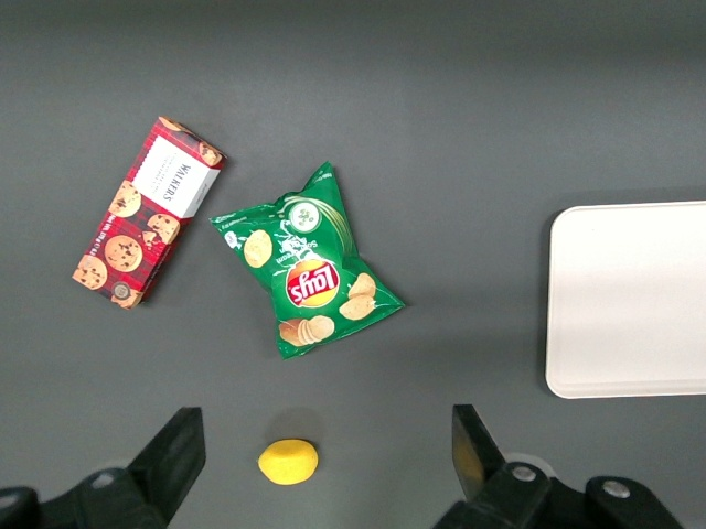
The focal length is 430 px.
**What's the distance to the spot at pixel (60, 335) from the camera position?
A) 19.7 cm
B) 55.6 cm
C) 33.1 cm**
B

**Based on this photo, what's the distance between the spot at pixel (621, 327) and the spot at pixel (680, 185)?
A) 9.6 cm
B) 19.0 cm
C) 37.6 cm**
B

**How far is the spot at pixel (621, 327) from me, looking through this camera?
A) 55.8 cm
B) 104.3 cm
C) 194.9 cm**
A

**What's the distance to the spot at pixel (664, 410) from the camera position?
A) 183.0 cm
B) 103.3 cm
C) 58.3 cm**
C

